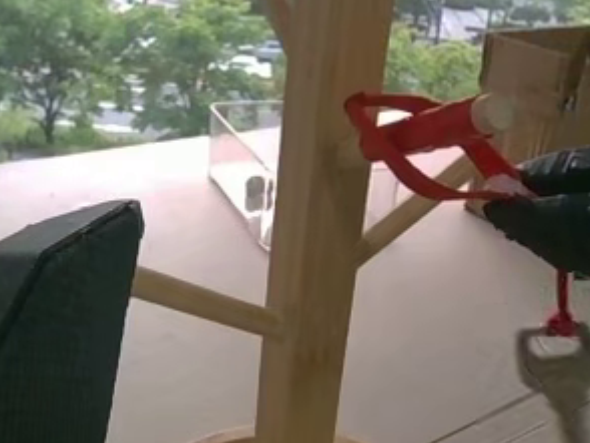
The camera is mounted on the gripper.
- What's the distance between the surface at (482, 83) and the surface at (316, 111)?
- 0.401 metres.
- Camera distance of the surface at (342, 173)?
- 0.208 metres.
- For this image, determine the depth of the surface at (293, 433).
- 0.254 metres.
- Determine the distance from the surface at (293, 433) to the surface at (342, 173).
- 0.093 metres.
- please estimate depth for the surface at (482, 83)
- 0.570 metres.
